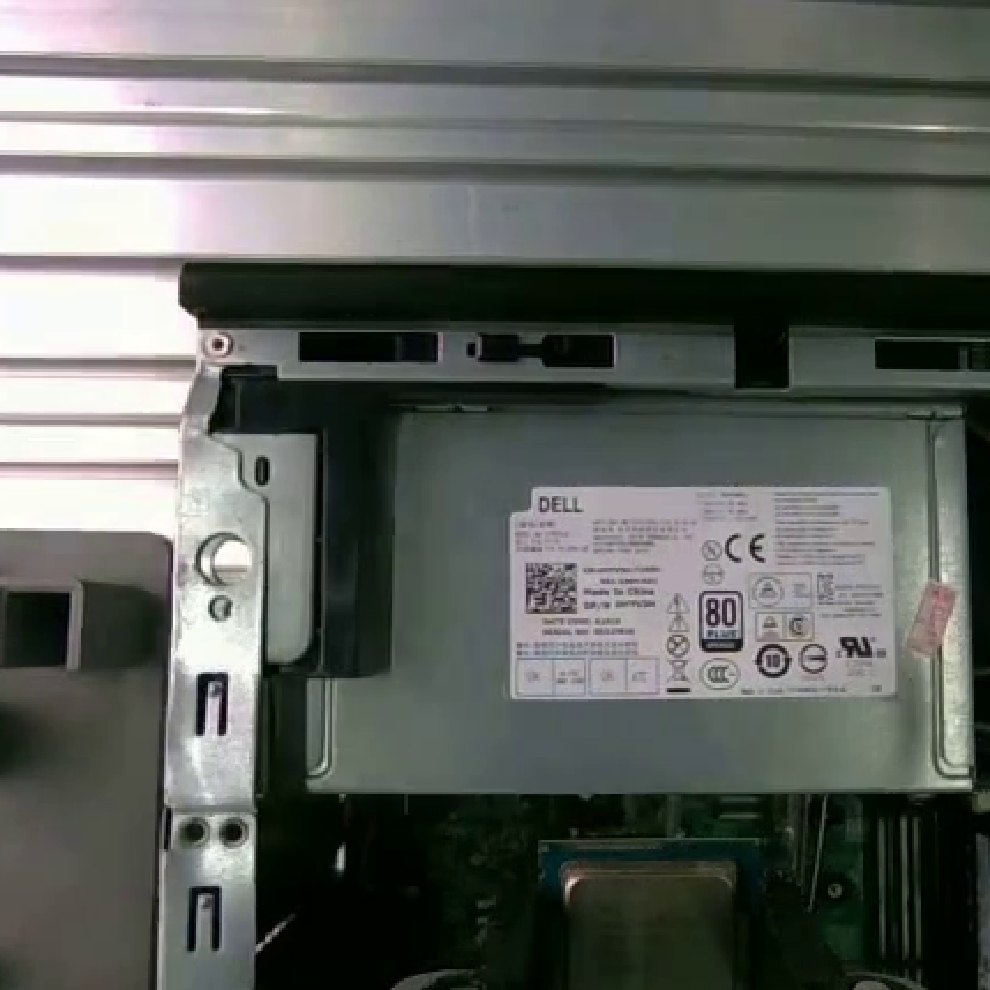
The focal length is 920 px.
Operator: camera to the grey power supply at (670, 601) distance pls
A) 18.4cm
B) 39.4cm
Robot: A
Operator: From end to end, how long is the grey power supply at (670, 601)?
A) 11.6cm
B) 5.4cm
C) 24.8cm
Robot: A
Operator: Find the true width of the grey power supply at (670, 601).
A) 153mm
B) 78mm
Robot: B
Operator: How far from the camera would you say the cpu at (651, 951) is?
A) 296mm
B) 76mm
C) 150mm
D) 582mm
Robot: C
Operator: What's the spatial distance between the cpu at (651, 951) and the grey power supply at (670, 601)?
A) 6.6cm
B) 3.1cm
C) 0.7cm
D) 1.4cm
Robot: A
